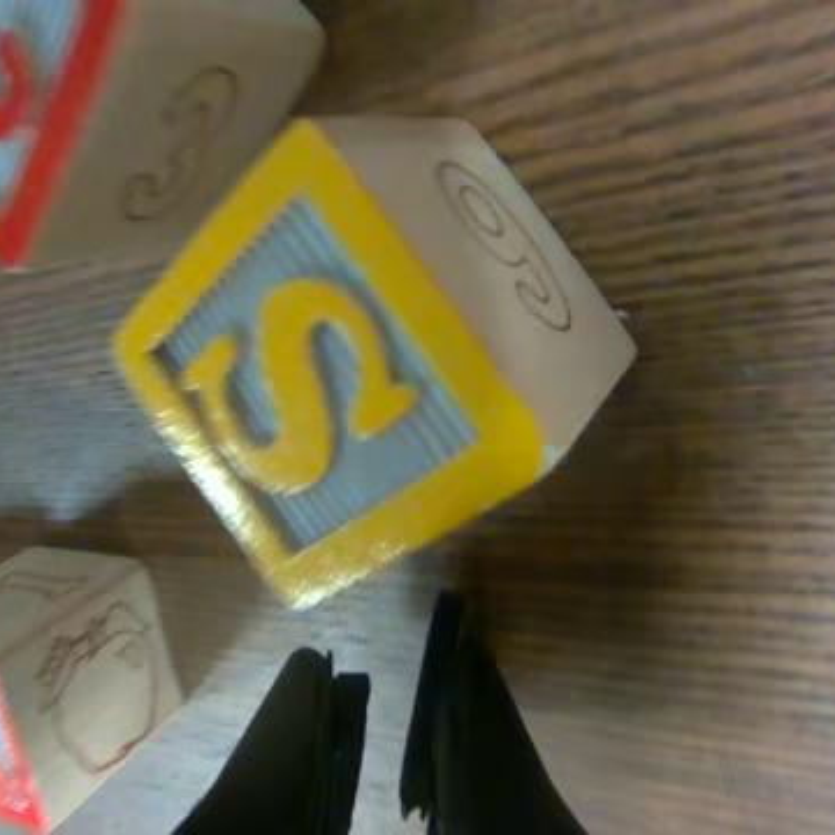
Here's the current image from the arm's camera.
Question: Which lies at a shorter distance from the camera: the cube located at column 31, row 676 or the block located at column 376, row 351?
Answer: The block.

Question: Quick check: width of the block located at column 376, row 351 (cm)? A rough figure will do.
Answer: Approx. 4 centimetres.

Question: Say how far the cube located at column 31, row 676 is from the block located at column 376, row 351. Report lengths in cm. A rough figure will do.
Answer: Approx. 8 centimetres.

